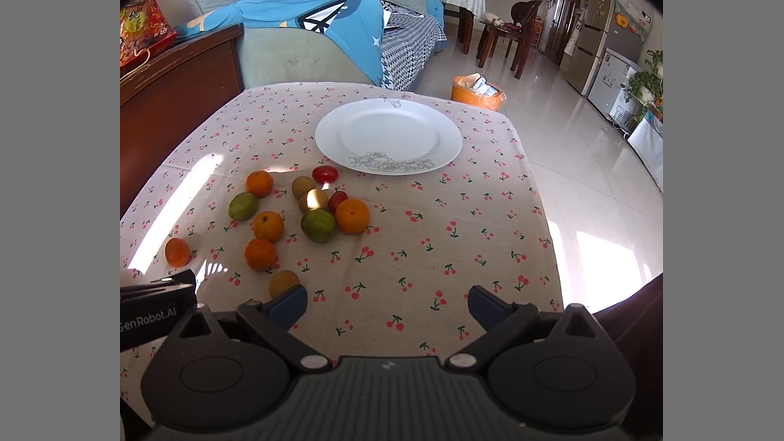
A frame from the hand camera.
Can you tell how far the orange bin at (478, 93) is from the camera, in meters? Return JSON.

{"value_m": 0.714}

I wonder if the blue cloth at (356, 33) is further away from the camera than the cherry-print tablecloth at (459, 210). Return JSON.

{"value": true}

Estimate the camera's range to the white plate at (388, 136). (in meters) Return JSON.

{"value_m": 0.345}

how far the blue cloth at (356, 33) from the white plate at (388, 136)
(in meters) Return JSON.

{"value_m": 0.232}

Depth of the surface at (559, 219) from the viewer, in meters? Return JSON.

{"value_m": 0.750}

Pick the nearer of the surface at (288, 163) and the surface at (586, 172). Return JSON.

{"value": "surface at (288, 163)"}

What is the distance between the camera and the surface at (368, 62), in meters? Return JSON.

{"value_m": 0.409}

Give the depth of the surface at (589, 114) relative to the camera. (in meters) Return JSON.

{"value_m": 1.620}

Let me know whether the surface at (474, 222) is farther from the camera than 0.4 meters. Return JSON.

{"value": false}

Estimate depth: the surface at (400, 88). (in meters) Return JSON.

{"value_m": 0.743}

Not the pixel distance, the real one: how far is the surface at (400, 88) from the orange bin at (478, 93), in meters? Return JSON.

{"value_m": 0.260}

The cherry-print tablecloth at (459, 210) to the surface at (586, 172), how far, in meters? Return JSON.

{"value_m": 1.203}

